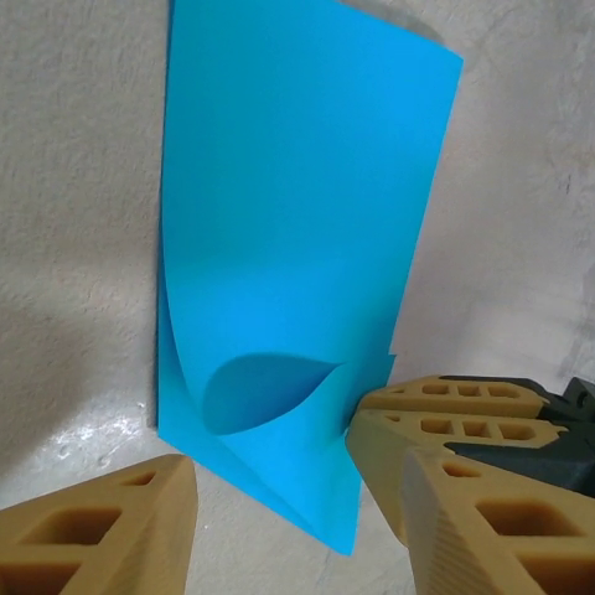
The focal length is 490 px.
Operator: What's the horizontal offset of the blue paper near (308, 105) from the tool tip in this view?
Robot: 0.3 cm right
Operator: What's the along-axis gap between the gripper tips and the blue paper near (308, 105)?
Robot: about 5.5 cm
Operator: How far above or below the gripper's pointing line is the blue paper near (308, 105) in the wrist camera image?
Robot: 6.2 cm up
